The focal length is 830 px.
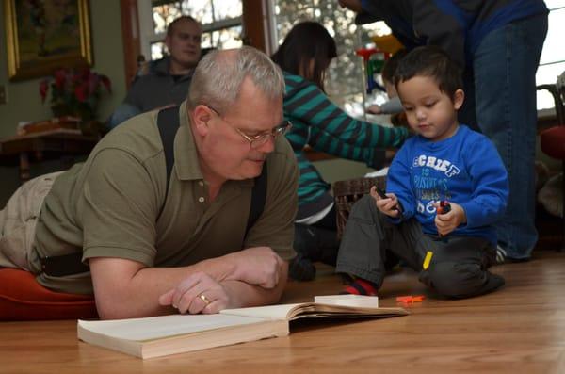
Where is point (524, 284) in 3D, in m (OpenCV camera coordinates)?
(0.66, 0.26, 2.26)

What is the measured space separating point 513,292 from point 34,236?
1187 mm

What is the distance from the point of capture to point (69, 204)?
1.93 meters

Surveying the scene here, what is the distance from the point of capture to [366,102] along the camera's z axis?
4.84 meters

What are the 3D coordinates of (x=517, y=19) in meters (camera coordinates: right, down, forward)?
(0.81, -0.58, 2.87)

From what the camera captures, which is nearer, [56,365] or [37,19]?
[56,365]

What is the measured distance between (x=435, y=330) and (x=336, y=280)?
1.49 meters

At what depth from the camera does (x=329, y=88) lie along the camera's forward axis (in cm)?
493

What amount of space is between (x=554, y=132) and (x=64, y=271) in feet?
7.80

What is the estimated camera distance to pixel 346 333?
1456mm

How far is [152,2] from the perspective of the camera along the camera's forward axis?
5.65 m

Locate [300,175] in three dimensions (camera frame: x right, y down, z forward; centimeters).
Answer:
(7, -4, 315)

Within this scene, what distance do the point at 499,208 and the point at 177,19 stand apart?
272 centimetres

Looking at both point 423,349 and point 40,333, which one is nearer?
point 423,349

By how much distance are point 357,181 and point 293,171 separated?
2.99 feet

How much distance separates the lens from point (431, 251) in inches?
85.3

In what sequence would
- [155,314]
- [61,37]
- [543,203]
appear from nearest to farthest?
[155,314] → [543,203] → [61,37]

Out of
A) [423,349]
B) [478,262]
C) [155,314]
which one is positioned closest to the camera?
[423,349]

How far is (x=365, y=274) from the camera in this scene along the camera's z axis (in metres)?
2.12

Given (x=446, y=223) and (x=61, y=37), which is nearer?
(x=446, y=223)

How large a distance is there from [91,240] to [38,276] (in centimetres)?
43

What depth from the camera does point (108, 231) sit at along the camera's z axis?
1684 mm

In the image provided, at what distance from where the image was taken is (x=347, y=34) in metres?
4.90
